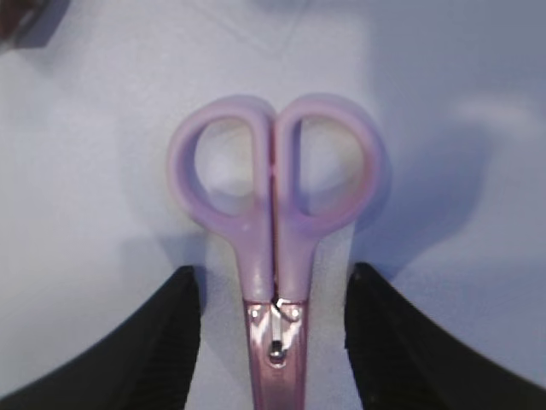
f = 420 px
<question>I want to know how far the pink scissors at [275, 248] is from the camera. I need it in mm. Reply in plain English.</question>
<answer>The photo places the pink scissors at [275, 248] at a depth of 112 millimeters.</answer>
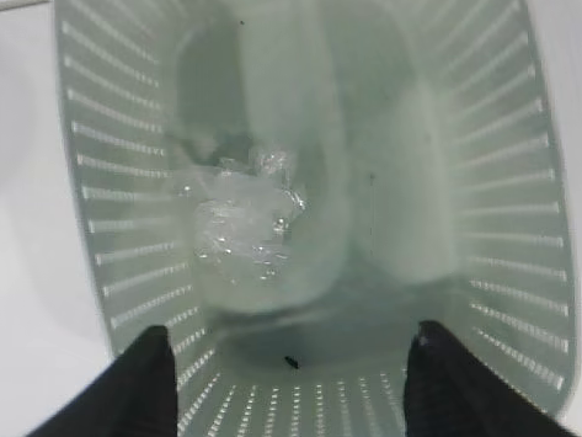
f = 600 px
<question>I want to know how far the basket at [513, 225] is from the camera. I need it in mm. Reply in plain English.</question>
<answer>The photo places the basket at [513, 225] at a depth of 232 millimeters.</answer>
